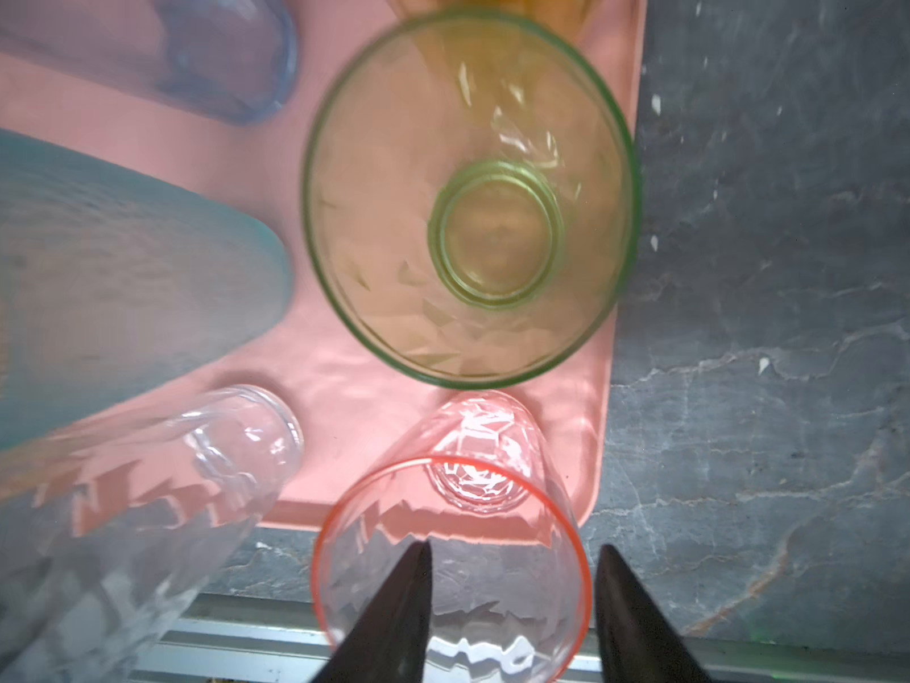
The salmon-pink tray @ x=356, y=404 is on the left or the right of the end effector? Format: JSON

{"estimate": "left"}

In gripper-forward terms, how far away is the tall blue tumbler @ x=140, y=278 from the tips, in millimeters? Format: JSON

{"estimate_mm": 43}

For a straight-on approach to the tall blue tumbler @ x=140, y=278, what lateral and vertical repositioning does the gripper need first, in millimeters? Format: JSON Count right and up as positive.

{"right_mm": -103, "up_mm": 54}

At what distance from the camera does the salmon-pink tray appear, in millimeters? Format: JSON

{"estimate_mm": 201}

